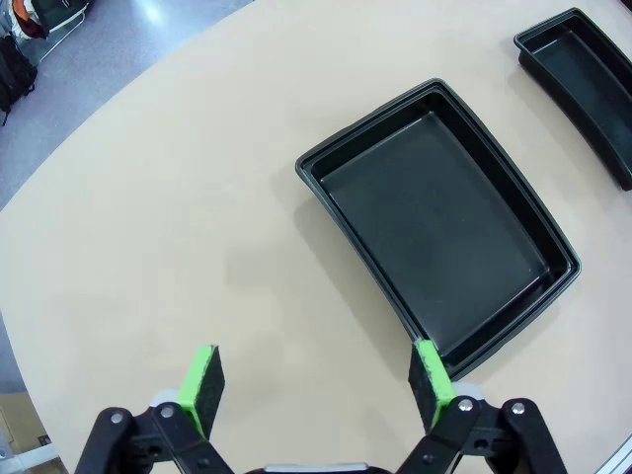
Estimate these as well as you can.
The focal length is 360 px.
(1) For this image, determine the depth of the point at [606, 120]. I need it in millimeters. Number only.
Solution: 256
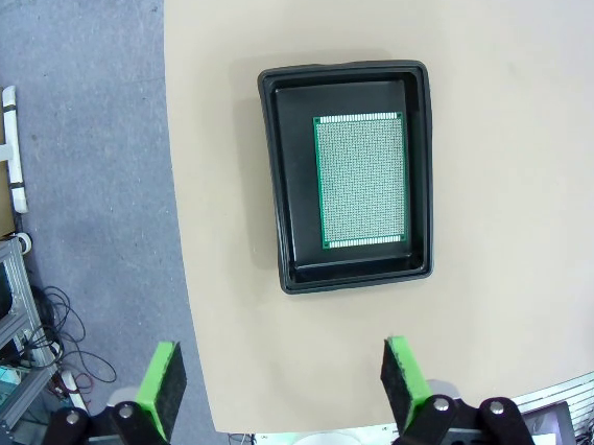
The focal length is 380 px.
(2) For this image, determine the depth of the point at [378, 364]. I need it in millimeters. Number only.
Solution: 390
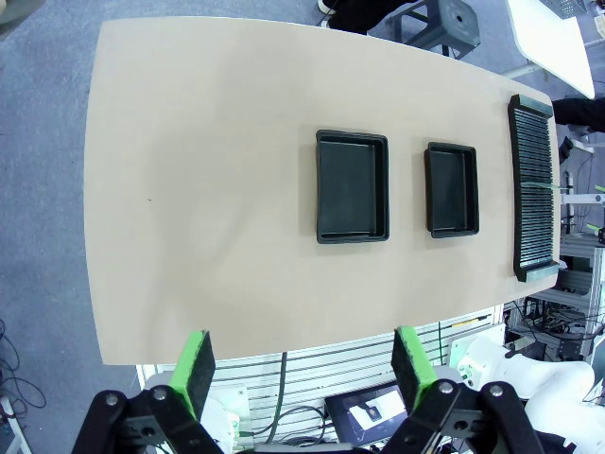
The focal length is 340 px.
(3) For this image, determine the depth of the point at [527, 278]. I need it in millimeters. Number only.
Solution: 731
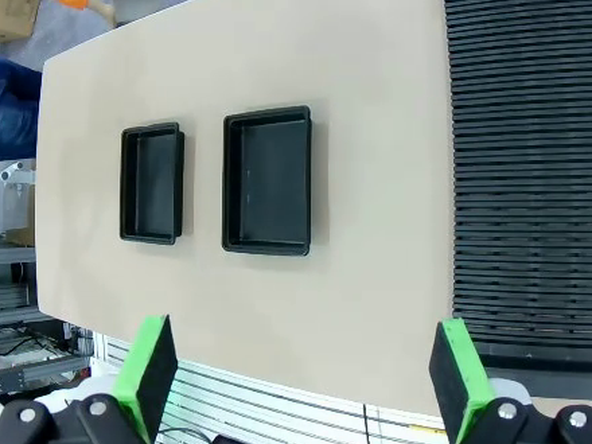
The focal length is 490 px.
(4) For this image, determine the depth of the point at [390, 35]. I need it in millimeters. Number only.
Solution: 556
